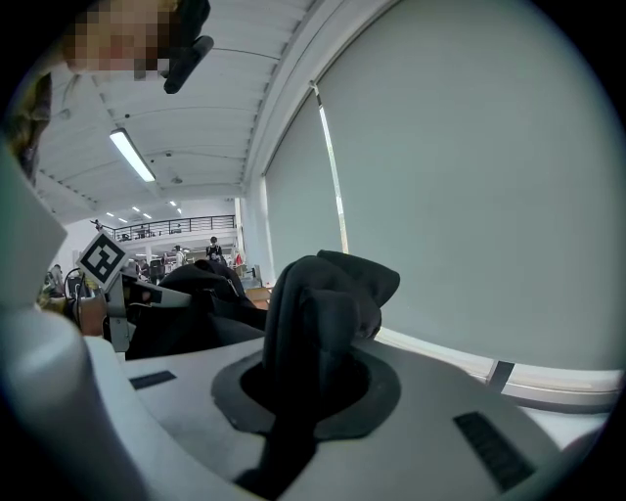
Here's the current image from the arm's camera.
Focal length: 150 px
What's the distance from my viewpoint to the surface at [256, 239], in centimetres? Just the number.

234.1

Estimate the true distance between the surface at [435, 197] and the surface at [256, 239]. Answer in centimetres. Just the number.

235.6

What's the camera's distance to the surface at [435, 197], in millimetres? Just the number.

429

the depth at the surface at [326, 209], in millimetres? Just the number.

1010

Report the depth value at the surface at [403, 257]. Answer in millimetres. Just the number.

578

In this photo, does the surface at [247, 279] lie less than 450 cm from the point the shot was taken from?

yes

